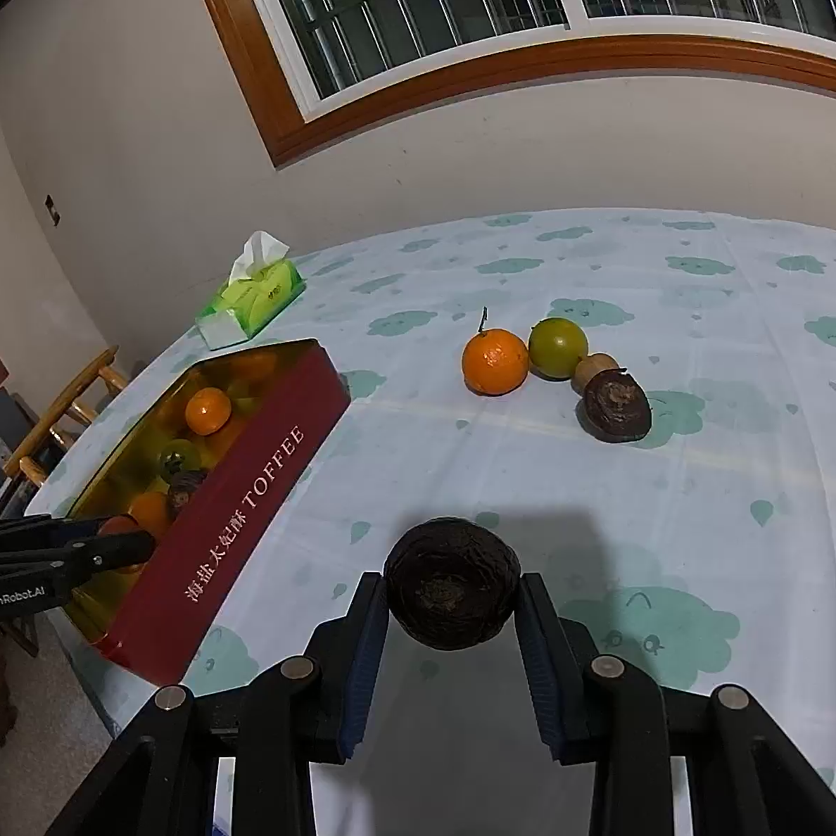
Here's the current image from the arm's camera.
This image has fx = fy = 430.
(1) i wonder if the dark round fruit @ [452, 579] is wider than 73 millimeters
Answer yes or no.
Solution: No.
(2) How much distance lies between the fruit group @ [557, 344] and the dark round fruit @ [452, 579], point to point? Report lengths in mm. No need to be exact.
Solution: 166
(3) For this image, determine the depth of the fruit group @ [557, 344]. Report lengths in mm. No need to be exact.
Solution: 231
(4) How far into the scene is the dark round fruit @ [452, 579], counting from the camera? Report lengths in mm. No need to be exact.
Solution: 114
